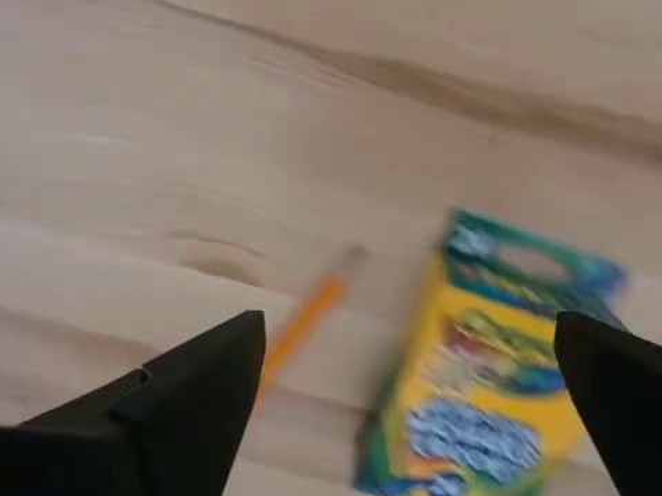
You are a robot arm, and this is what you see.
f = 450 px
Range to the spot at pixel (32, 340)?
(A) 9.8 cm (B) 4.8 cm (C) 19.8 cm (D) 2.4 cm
(C) 19.8 cm
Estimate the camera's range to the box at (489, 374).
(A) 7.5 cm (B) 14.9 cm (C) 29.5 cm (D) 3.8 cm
(B) 14.9 cm
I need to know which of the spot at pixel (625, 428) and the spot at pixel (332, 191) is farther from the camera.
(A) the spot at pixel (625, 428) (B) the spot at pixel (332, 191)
(B) the spot at pixel (332, 191)
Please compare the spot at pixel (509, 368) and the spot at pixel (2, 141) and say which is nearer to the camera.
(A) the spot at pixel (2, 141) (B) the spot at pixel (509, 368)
(B) the spot at pixel (509, 368)
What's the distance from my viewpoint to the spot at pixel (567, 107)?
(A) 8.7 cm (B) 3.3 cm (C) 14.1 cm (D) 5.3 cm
(C) 14.1 cm
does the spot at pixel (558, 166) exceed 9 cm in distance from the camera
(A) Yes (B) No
(A) Yes
